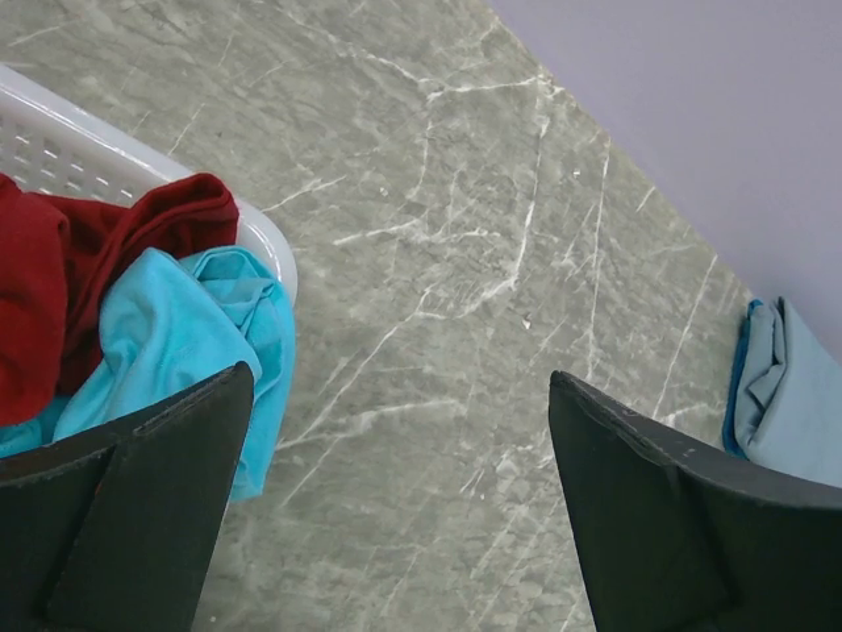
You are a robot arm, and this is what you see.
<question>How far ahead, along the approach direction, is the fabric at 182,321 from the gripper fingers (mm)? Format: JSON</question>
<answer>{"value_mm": 40}</answer>
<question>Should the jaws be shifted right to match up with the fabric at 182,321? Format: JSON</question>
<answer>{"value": false}</answer>
